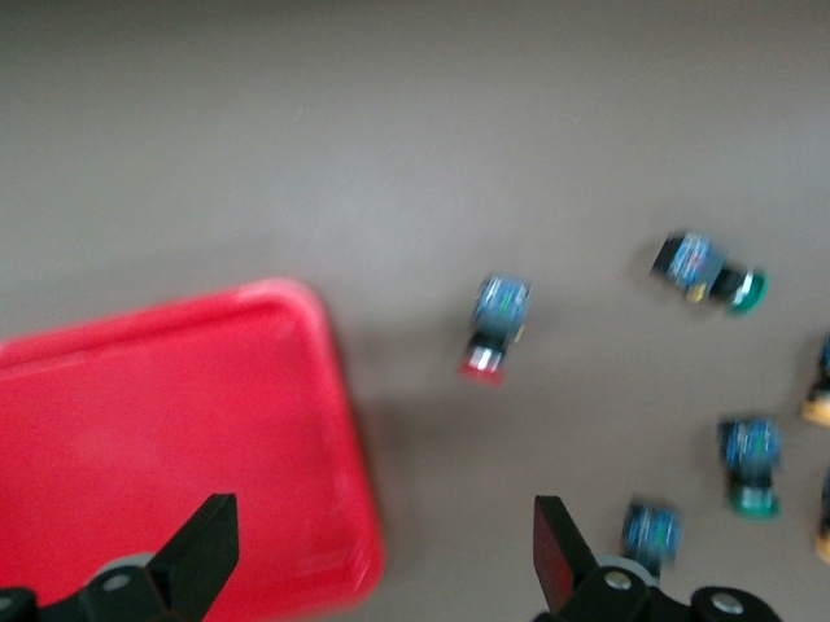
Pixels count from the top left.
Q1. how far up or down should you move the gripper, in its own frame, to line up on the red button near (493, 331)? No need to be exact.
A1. It's 3 centimetres up.

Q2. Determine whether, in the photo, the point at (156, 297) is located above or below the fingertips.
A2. In the photo, the point at (156, 297) is above the fingertips.

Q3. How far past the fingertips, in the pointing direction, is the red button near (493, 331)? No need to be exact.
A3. Close to 23 centimetres.

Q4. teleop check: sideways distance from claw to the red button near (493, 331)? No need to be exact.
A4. It comes to 7 centimetres to the right.

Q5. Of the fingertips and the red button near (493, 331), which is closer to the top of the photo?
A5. The red button near (493, 331) is nearer the top of the photo than the fingertips.

